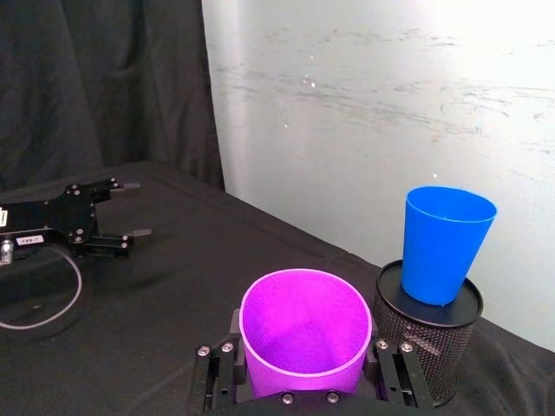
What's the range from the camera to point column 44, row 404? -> 0.296 metres.
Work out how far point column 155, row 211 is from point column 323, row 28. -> 0.528 metres.
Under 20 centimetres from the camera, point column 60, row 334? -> No.
